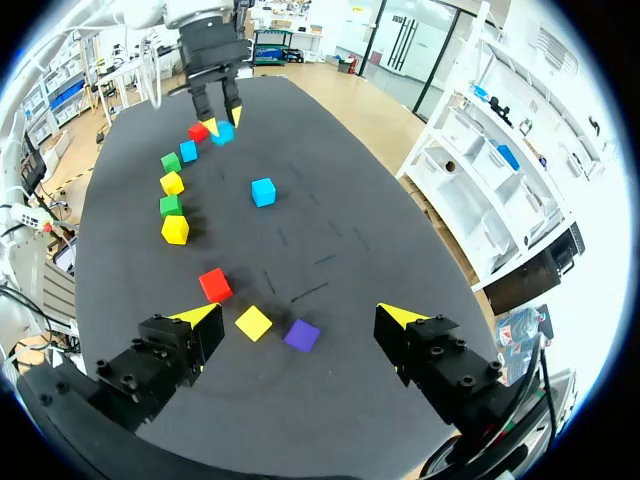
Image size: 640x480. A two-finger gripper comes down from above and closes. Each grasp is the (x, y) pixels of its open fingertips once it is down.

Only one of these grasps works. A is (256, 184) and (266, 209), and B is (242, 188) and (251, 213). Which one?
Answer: A

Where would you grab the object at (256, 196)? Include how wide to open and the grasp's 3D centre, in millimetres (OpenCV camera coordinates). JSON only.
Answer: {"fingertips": [[247, 200], [278, 192]], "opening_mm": 54, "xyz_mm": [-71, -60, 333]}

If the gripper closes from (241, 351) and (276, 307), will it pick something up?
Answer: Yes

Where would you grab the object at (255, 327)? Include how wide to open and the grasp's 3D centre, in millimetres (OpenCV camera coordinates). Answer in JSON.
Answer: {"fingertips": [[239, 310], [271, 340]], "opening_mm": 53, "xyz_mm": [-63, 110, 231]}

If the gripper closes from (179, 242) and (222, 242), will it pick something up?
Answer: No

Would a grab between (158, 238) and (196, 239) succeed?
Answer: Yes

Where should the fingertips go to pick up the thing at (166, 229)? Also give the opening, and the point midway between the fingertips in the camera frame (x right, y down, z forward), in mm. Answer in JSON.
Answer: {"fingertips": [[157, 243], [200, 223]], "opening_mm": 75, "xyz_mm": [-190, 0, 271]}

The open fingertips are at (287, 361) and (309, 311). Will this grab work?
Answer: Yes

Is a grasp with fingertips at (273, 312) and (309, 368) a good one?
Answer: No

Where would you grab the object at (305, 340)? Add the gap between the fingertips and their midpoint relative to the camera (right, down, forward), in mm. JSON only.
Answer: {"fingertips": [[280, 326], [318, 347]], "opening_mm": 53, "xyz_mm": [-9, 125, 234]}

